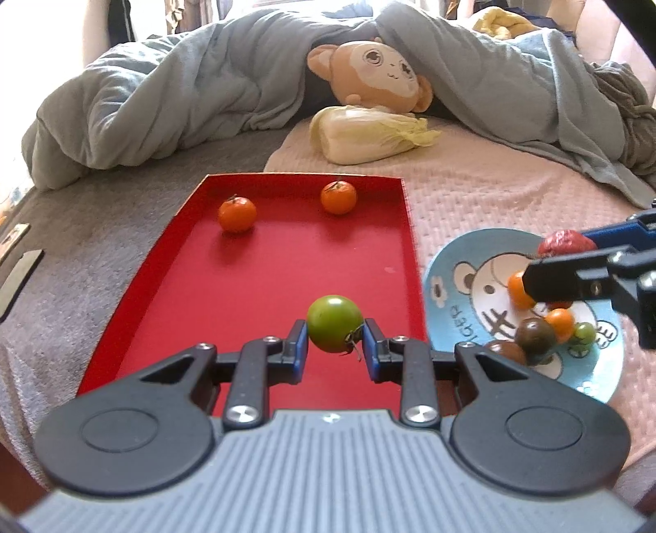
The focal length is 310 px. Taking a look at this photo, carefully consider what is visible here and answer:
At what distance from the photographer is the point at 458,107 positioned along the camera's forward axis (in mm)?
508

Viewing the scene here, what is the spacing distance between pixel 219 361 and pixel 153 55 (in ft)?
2.191

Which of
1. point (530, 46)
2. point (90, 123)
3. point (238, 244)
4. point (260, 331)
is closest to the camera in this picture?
point (260, 331)

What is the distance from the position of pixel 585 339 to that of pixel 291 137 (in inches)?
20.12

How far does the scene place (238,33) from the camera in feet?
1.580

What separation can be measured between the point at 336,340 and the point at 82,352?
0.830 ft

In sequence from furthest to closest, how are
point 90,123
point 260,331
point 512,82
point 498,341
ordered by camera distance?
point 512,82, point 90,123, point 260,331, point 498,341

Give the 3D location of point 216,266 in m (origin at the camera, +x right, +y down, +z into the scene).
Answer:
(-0.113, 0.013, 0.281)

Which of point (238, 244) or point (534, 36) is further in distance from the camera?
point (534, 36)

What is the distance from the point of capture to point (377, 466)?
0.135 feet

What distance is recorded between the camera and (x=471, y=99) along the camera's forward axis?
1.569ft

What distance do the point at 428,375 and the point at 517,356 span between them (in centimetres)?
14.7

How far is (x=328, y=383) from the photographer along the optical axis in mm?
198

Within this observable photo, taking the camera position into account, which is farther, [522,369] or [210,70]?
[210,70]

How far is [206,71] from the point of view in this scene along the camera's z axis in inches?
18.68

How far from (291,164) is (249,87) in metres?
0.246

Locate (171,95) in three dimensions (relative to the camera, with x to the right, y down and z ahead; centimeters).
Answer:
(-27.0, -26.4, 41.0)

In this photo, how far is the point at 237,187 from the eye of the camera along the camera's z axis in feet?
1.156

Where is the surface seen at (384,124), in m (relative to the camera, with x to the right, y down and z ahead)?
(0.074, -0.182, 0.402)

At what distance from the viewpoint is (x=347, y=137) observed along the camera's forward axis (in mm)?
391

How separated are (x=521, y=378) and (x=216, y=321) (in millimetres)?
226

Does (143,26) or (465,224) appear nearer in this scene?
(465,224)

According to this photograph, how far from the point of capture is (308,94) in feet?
1.757
